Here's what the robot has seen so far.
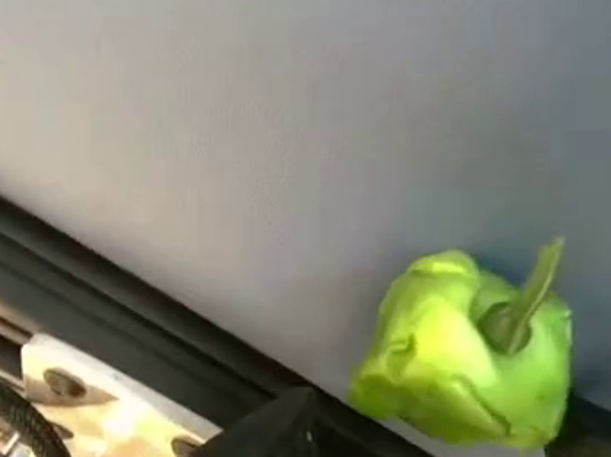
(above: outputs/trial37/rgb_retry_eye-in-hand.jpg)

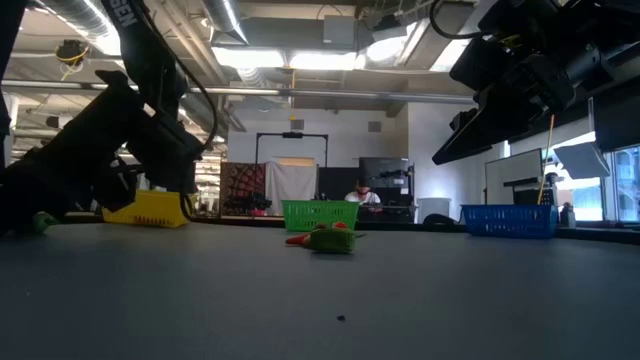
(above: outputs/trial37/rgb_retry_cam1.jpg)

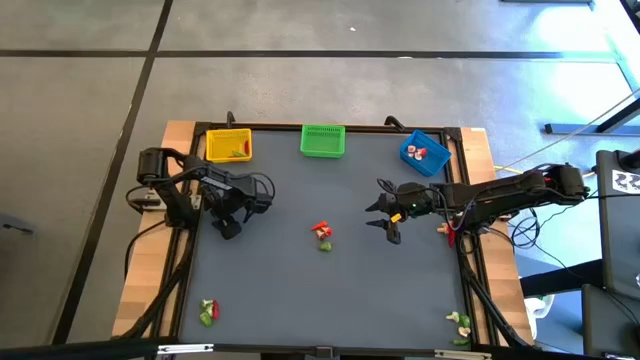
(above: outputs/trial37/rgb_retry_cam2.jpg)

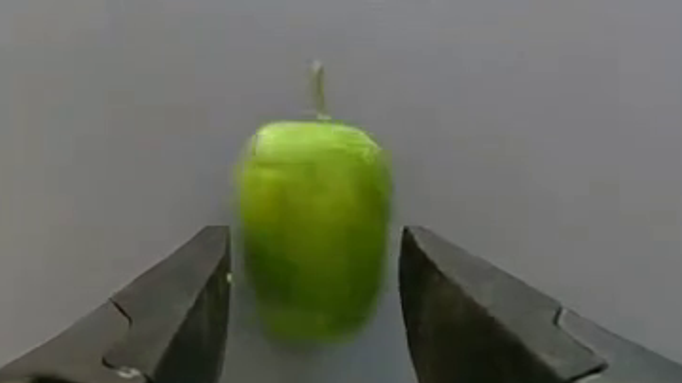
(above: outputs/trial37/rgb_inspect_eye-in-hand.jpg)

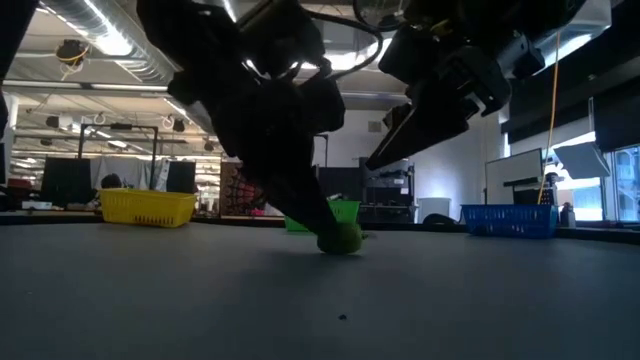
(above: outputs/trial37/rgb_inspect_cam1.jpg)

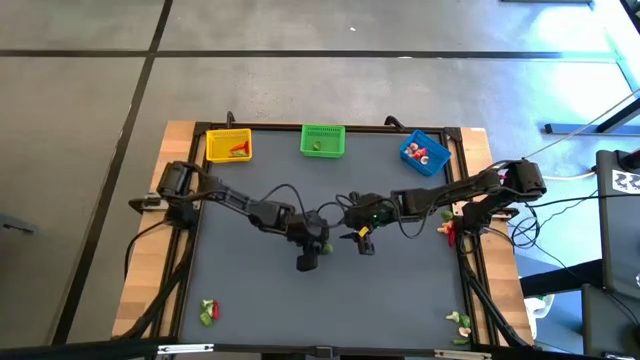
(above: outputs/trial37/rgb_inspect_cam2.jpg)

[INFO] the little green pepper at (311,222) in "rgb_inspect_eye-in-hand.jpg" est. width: 2.9 cm.
